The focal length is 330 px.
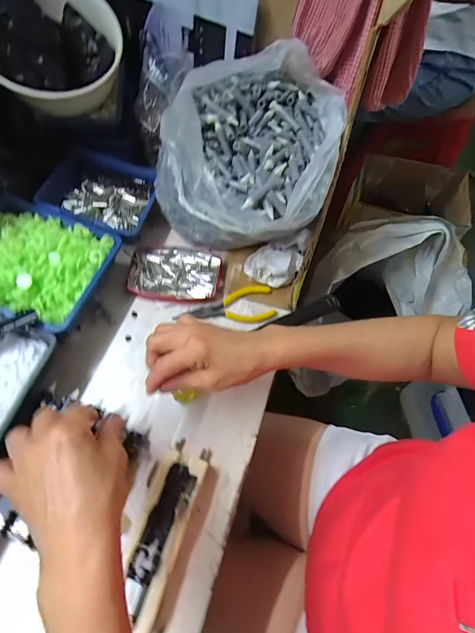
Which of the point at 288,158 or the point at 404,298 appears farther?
the point at 404,298

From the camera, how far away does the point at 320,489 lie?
0.428m

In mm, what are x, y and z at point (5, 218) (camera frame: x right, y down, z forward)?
(-280, -119, 402)

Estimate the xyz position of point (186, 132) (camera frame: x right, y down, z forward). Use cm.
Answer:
(-5.7, -20.4, 36.9)

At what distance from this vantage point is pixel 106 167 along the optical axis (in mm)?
484

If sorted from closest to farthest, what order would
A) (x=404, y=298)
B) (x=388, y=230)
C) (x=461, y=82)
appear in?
1. (x=388, y=230)
2. (x=404, y=298)
3. (x=461, y=82)

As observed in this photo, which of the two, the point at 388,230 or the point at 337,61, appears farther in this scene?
the point at 388,230

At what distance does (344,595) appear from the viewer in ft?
0.972

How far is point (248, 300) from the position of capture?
44.0 centimetres

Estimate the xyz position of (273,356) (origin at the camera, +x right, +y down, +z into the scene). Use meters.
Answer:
(0.033, 0.037, 0.301)

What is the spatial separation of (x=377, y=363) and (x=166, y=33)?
0.526 metres

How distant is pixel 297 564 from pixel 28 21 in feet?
2.401

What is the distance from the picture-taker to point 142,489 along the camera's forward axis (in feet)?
1.104

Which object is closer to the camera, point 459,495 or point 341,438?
point 459,495

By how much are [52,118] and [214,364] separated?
0.394 metres

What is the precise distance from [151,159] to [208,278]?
22.3 cm

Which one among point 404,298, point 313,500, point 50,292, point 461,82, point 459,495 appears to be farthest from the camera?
point 461,82

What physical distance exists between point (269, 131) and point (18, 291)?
359 millimetres

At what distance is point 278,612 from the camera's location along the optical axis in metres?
0.425

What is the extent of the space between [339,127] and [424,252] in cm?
34.6

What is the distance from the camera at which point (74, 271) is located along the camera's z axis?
389mm

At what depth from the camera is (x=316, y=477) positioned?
1.415 ft

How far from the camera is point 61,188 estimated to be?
47.3 cm
